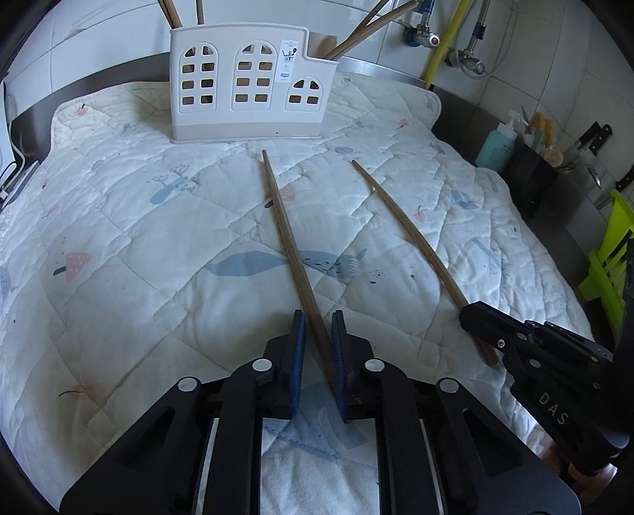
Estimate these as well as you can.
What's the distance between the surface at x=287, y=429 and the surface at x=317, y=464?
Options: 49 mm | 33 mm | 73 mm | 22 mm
22 mm
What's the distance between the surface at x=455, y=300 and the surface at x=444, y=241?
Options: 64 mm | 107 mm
64 mm
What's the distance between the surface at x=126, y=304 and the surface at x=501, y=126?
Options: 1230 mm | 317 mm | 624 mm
624 mm
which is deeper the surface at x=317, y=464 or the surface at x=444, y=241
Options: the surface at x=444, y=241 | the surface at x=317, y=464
the surface at x=444, y=241
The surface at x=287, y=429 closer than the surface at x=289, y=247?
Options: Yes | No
Yes
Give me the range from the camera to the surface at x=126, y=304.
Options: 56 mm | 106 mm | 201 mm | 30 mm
106 mm
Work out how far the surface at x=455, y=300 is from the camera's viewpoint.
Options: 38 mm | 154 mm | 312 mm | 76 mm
154 mm
